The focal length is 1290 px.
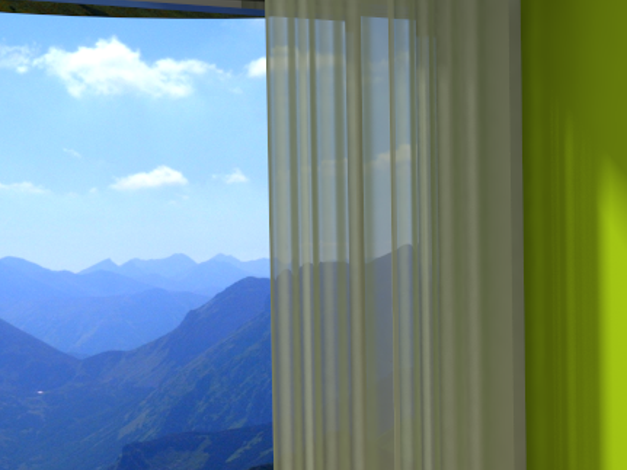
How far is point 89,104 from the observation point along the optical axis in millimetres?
11072

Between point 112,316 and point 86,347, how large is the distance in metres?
0.34

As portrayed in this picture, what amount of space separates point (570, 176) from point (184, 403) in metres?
6.56

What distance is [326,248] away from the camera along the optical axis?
5030 mm

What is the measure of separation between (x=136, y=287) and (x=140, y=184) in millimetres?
874

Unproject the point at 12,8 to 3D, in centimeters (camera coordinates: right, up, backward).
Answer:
(-247, 185, -1098)

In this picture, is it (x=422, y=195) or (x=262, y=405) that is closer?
(x=422, y=195)

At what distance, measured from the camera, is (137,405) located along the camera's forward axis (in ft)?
36.0

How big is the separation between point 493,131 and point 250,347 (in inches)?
239

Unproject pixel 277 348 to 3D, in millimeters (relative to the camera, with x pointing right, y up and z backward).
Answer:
(-140, -438, -4971)

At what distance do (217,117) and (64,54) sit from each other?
135 cm

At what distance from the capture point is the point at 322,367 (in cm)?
502

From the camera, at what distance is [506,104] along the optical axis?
17.3ft

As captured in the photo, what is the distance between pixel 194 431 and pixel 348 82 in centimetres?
643

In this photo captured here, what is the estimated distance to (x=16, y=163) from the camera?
10910mm

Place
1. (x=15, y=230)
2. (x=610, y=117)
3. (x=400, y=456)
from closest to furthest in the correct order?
(x=610, y=117) → (x=400, y=456) → (x=15, y=230)

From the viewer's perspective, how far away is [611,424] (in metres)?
4.71

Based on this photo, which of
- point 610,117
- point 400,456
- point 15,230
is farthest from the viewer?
point 15,230

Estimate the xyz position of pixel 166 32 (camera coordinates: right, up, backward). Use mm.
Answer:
(-1232, 1695, -11188)

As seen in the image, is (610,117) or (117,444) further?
(117,444)

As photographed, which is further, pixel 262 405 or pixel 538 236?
pixel 262 405

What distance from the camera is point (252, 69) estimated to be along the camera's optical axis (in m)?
11.2

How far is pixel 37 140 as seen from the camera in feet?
36.0
